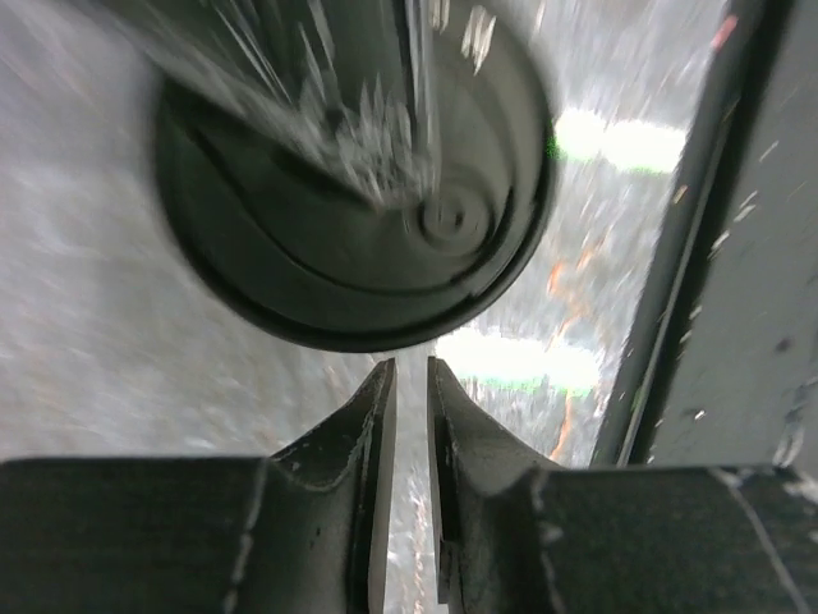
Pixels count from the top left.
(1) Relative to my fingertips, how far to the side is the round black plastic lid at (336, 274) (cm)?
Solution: Left: 1.4 cm.
